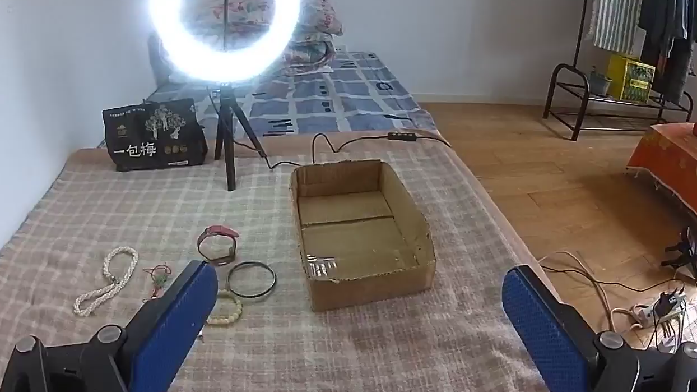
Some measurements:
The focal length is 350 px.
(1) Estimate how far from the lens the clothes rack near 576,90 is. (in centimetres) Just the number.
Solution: 175.6
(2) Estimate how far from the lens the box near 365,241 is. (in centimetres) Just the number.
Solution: 52.2
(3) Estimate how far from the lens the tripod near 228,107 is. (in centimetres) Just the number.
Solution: 64.1
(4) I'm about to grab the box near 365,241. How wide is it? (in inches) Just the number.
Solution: 7.7
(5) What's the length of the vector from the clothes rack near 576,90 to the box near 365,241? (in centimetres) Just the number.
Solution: 189.6
